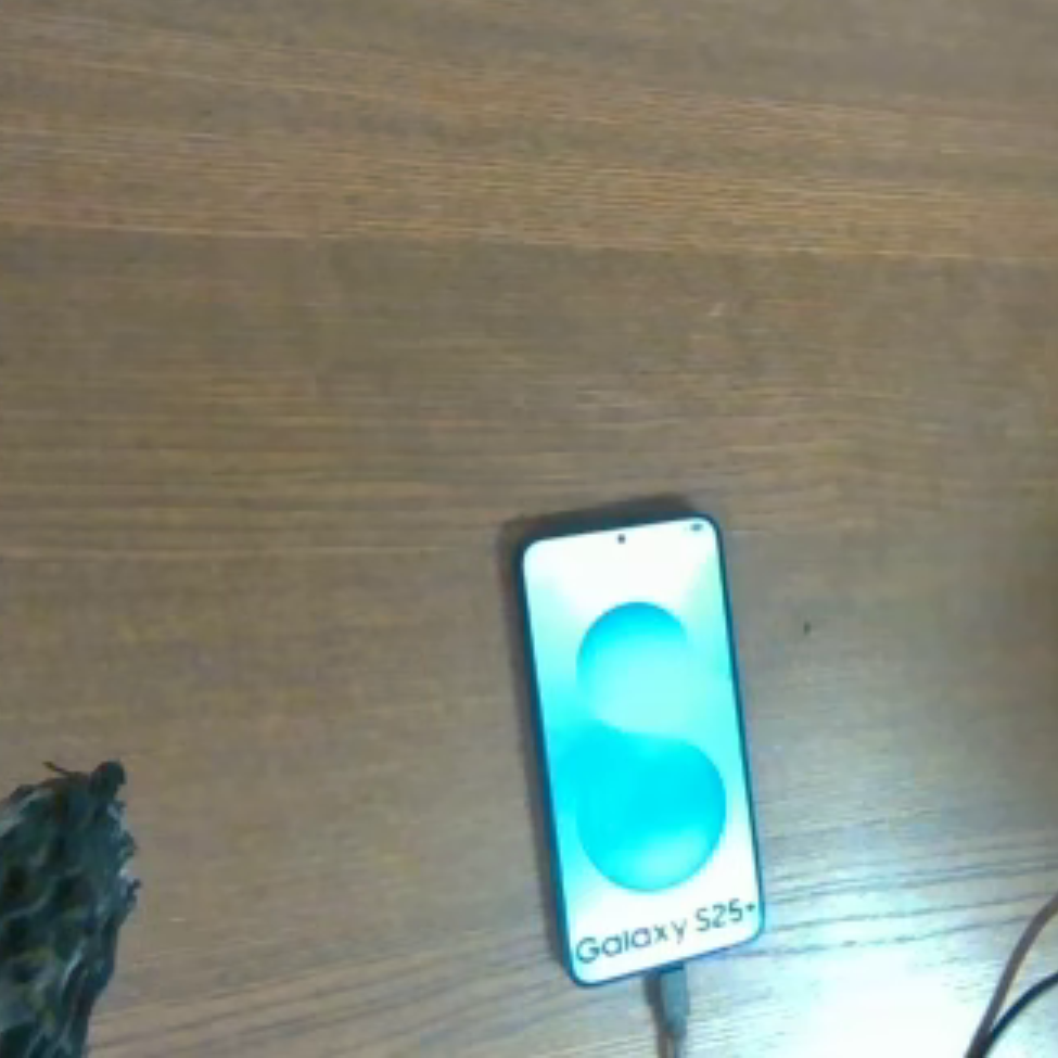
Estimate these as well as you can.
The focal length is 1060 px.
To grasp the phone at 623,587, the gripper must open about 7 centimetres.
